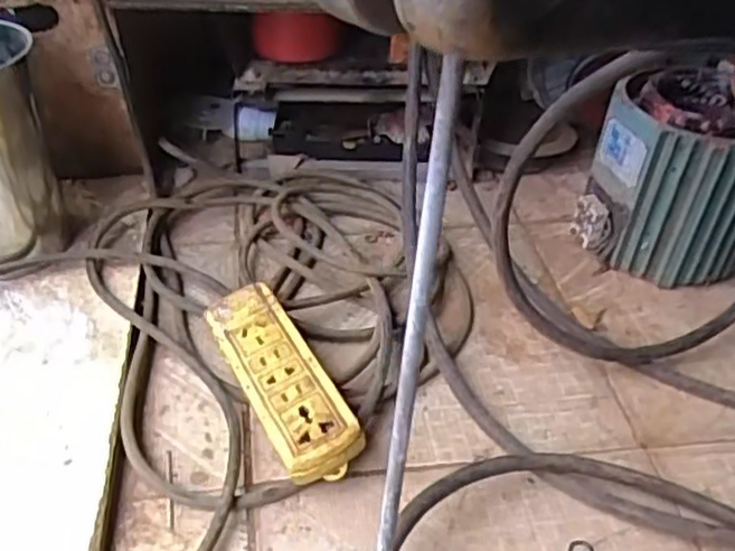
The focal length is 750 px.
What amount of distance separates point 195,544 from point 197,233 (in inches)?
14.66

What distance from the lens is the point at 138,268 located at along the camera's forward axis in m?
0.71

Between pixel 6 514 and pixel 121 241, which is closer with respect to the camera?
pixel 6 514

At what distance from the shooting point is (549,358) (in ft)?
2.21

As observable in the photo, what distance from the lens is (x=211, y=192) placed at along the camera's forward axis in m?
0.84

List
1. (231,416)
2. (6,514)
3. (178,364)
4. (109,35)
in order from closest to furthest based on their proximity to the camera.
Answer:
(6,514), (231,416), (178,364), (109,35)

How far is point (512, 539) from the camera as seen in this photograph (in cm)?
52.5

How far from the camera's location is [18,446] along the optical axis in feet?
1.81

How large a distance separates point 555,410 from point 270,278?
0.30 m

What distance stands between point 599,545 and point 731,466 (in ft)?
0.46

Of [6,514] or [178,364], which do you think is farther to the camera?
[178,364]

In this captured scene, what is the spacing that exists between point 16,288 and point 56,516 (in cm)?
25.8

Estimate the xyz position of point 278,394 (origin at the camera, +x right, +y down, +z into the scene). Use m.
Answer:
(-0.068, 0.091, 0.565)

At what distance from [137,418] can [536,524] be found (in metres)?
0.32

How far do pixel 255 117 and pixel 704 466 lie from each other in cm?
66.4

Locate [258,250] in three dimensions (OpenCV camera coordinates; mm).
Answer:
(-113, -26, 769)

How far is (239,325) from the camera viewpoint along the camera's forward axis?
0.62 m

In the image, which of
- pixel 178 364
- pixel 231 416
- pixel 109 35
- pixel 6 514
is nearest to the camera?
pixel 6 514

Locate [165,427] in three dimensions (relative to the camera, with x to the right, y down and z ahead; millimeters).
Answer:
(-162, 121, 590)

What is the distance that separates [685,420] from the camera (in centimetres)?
62.6

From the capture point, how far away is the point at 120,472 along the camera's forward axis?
0.55 m

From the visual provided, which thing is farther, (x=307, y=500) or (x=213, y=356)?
(x=213, y=356)

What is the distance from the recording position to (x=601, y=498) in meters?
0.55
